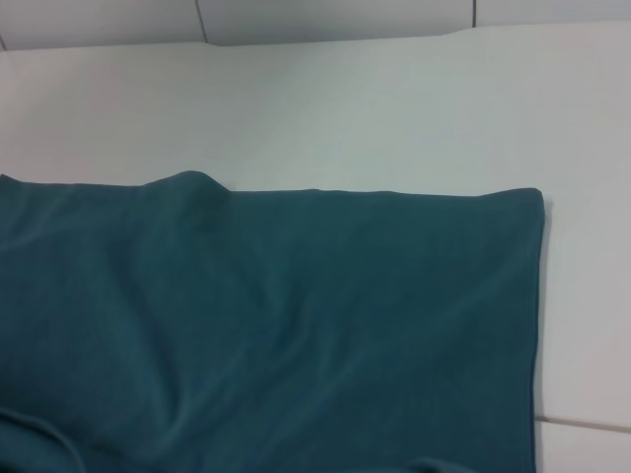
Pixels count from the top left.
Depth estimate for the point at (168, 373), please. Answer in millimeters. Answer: It's roughly 369 mm from the lens.
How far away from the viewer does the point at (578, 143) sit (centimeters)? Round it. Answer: The camera is 52 cm from the point at (578, 143).
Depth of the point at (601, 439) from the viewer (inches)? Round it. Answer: I'd say 12 in.
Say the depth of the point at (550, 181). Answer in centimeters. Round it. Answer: I'd estimate 48 cm.
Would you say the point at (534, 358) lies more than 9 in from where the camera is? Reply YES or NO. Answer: YES
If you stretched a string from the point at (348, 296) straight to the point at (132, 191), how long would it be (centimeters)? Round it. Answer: Somewhere around 25 cm.
